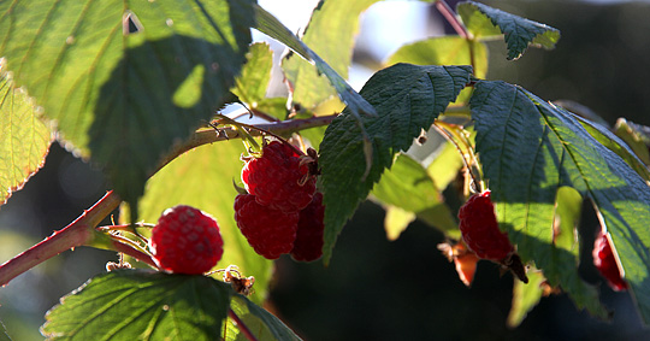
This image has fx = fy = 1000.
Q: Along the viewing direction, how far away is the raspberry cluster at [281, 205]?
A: 10.2 in
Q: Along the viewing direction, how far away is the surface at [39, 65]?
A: 7.7 in
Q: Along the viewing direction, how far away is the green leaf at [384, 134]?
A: 9.0 in
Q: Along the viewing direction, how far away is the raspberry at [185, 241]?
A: 9.0 in
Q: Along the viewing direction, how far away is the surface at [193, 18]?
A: 7.9 in
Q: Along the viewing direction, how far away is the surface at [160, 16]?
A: 7.9 in
